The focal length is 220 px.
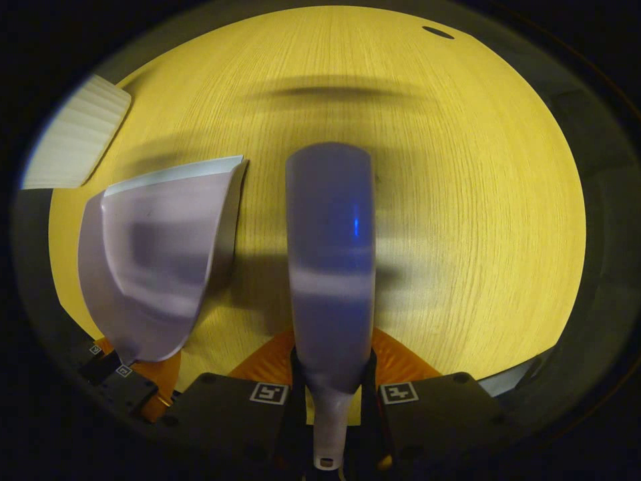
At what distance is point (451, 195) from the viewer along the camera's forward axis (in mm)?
126

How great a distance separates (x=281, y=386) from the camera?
0.218 feet

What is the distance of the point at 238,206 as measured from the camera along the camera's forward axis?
0.138m

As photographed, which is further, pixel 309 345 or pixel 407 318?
pixel 407 318

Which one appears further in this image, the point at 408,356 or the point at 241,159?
the point at 241,159

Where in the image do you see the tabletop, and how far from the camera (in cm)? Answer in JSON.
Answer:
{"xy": [475, 200], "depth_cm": 12.4}

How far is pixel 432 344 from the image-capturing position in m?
0.134

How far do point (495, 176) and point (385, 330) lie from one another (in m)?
0.163

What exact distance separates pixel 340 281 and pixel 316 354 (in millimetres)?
42

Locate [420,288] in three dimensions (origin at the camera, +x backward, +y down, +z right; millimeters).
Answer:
(-132, 37, 69)

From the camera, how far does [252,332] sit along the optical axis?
0.144 metres

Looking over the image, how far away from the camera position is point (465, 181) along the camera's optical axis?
0.124m

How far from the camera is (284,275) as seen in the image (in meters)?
0.139

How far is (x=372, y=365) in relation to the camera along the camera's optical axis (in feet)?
0.280

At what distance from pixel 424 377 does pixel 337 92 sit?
0.689 feet

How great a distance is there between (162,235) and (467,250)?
23.7 cm

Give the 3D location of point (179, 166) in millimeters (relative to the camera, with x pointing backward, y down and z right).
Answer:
(-141, -70, -118)

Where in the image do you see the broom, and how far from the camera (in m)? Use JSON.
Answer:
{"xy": [329, 260], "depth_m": 0.080}
